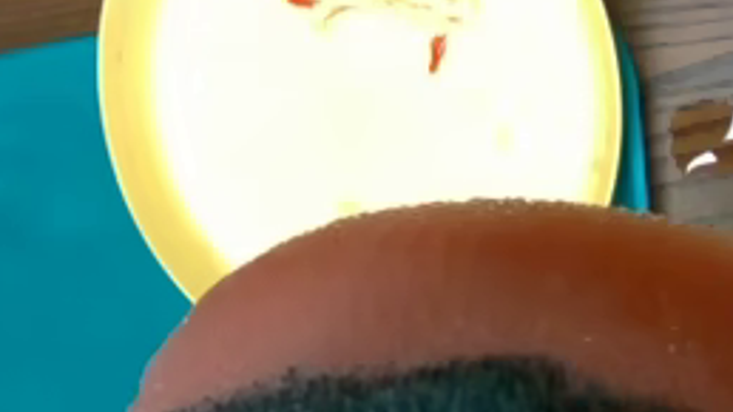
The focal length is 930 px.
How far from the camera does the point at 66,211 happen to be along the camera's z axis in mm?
401

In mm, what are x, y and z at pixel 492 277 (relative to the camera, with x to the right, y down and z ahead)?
(10, 6, 74)

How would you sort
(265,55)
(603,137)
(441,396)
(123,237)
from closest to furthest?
(441,396) → (603,137) → (265,55) → (123,237)

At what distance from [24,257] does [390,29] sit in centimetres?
20.2

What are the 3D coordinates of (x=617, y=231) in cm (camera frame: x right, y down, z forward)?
(2.2, 0.2, 7.9)

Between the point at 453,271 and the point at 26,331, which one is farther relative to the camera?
the point at 26,331

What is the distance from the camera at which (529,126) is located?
11.48 inches

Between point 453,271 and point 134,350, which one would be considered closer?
point 453,271

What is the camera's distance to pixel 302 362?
0.073 meters

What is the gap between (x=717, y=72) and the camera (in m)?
0.281

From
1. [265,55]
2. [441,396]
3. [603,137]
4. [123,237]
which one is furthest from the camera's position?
[123,237]

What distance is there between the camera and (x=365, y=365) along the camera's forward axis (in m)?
0.070

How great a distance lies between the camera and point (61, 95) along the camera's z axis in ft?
1.297

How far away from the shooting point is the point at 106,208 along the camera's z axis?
39.1 cm

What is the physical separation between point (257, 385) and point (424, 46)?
242 millimetres

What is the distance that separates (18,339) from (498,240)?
15.09 inches

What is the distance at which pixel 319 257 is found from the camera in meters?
0.082

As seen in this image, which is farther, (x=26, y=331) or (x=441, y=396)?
(x=26, y=331)

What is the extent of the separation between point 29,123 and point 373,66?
0.548 feet

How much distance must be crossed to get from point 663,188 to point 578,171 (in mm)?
31

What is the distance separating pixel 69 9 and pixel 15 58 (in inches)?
1.13

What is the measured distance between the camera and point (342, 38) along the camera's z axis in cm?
31.8

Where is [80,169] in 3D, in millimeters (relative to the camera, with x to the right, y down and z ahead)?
(-114, -14, 395)
